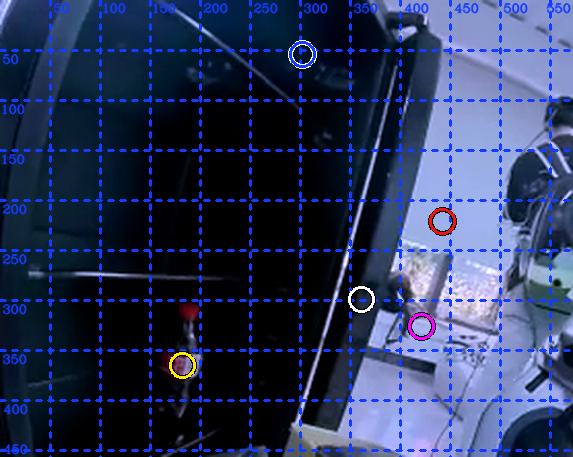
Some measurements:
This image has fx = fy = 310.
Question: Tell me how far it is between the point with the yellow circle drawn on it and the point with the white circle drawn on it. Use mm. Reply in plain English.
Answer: Straight line: 221mm.

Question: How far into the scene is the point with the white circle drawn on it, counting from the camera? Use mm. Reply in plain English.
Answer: That's 338mm.

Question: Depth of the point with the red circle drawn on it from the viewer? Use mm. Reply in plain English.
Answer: Looks like 2020mm.

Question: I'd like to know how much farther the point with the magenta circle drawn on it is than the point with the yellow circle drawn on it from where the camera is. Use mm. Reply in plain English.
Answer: That's about 1477mm.

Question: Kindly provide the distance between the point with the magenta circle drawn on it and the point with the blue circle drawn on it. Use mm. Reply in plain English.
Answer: ~1877mm

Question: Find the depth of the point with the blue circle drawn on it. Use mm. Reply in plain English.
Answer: Close to 322mm.

